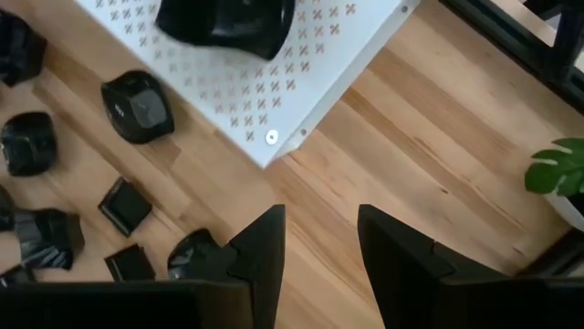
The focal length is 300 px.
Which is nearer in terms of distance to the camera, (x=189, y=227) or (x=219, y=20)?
(x=219, y=20)

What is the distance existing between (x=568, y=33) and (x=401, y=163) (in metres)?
0.178

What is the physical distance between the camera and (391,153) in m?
0.339

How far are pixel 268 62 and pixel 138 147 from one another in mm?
274

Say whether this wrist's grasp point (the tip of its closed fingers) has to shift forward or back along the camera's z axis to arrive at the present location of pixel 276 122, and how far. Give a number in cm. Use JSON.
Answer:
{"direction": "forward", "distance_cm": 10.7}

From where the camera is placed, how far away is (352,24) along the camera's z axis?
7.82 inches

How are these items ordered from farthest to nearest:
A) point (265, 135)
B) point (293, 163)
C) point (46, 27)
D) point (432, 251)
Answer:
point (46, 27) → point (293, 163) → point (265, 135) → point (432, 251)

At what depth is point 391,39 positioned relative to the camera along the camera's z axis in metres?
0.321

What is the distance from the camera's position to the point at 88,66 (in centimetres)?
39.5

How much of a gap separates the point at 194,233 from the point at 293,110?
25.4cm

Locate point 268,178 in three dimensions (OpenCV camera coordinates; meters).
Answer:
(-0.036, 0.017, 0.371)

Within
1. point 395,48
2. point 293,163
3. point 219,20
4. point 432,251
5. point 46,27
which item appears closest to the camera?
point 432,251

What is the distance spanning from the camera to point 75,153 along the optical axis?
417 millimetres

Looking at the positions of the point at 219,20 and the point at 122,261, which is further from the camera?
the point at 122,261

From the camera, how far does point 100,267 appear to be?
43.5cm

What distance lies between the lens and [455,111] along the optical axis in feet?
1.046

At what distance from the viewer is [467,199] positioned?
1.088 ft

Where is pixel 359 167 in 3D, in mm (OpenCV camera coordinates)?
(73, 3, 349)

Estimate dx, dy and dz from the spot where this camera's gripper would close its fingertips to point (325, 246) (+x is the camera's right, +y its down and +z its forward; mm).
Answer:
(25, 84, 263)

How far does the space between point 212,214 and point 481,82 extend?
0.353 m

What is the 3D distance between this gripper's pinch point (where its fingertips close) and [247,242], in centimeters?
4.2

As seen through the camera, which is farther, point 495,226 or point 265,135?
point 495,226

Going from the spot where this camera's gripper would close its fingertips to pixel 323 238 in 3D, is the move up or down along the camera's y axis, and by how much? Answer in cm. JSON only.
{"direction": "down", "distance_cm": 7.4}

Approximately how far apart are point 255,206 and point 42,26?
381 mm

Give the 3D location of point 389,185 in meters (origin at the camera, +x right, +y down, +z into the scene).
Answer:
(0.107, 0.024, 0.346)

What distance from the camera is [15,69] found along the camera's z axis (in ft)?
1.268

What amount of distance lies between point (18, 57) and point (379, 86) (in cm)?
46.4
